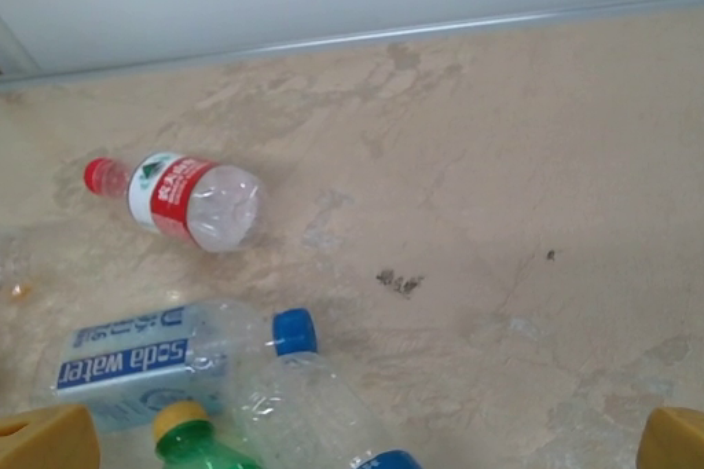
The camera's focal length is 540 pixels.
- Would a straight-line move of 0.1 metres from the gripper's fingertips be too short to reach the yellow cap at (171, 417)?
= yep
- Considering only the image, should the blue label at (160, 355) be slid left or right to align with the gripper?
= right
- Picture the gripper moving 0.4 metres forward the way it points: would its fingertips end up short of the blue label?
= nope
